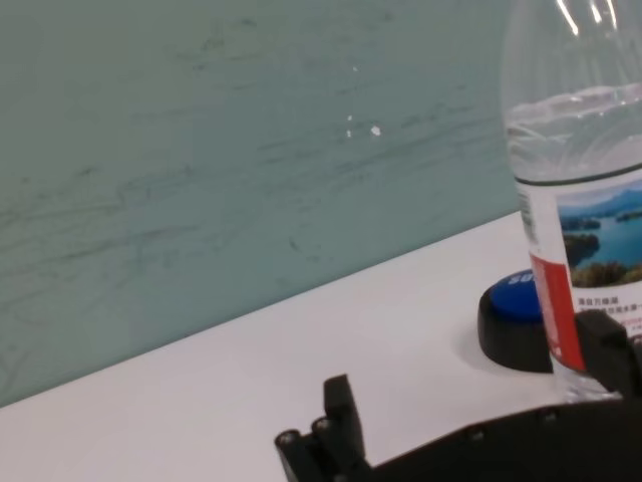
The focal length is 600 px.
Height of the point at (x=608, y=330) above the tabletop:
10.0 centimetres.
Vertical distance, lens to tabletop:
19.9 centimetres.
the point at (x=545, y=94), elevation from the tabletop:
16.2 centimetres.
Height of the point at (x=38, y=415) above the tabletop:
0.0 centimetres.
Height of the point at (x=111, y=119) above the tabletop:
19.5 centimetres.
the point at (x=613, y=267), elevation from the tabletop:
9.0 centimetres.
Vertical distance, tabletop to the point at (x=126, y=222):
11.4 centimetres.
